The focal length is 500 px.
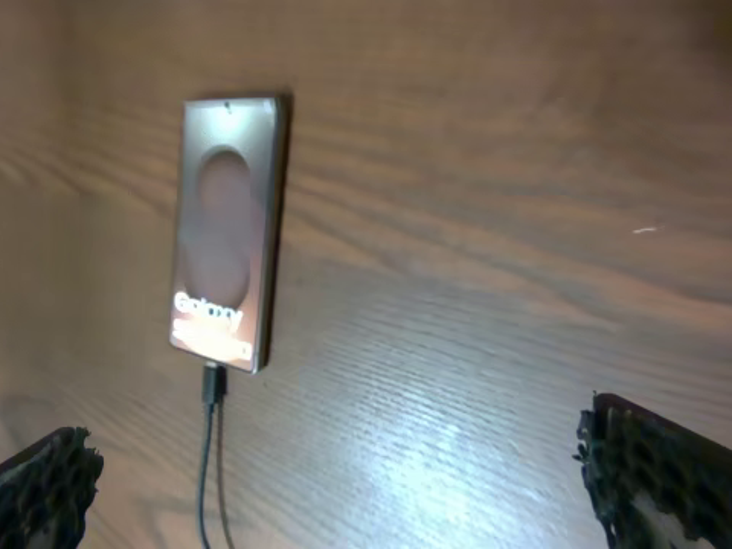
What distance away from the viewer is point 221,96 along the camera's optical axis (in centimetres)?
30.2

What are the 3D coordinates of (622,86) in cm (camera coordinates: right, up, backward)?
(10.6, 7.8, -21.4)

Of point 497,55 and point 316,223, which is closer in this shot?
point 497,55

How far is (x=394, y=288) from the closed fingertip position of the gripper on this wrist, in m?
0.17

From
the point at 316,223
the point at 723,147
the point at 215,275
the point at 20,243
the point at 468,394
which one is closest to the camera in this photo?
the point at 723,147

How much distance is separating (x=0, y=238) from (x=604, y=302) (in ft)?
1.57

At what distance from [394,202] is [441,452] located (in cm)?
13.0

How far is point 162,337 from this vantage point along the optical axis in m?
0.34

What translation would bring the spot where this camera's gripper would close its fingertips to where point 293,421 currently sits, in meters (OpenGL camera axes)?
(-0.034, -0.054, -0.199)

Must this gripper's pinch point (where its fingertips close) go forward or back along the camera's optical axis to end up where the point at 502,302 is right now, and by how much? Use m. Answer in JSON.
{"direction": "forward", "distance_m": 0.145}

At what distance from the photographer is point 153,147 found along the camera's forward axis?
0.33 meters

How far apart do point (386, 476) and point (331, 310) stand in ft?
0.31

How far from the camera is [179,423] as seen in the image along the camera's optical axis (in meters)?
0.34

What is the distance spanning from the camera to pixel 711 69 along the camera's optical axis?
20.2cm

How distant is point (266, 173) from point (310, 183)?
0.03 metres

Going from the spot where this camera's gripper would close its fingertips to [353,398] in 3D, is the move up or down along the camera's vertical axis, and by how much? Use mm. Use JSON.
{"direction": "down", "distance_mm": 34}

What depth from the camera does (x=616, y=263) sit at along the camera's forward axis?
0.22m

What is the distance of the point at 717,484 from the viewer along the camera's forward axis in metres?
0.07

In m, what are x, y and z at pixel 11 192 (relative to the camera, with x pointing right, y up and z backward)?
(-0.314, 0.072, -0.407)

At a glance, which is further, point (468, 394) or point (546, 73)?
point (468, 394)

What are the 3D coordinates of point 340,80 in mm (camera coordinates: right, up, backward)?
(-14, 106, -268)

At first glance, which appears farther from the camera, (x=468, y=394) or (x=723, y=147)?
(x=468, y=394)

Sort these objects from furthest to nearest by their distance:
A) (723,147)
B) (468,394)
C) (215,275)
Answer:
(215,275), (468,394), (723,147)

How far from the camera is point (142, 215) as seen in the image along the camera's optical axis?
33.8cm

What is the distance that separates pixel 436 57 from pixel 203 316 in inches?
7.97

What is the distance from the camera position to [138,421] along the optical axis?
0.35m

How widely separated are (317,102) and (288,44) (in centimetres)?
4.0
